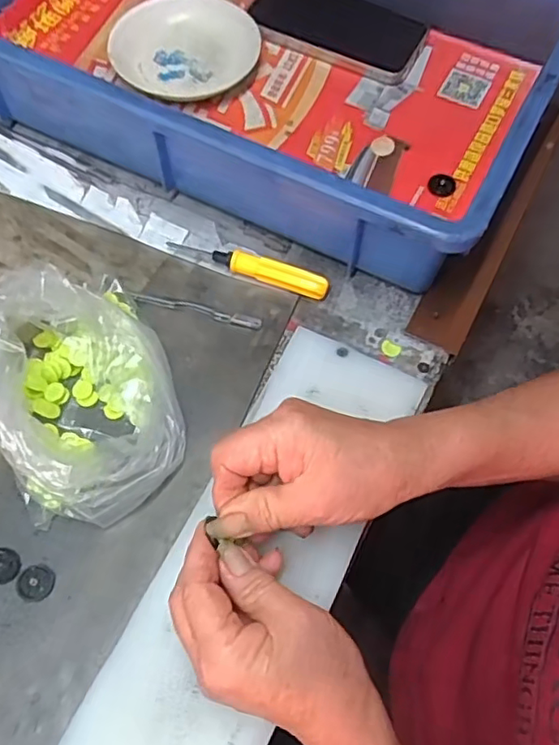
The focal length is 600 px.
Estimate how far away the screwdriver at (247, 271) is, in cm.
42.0
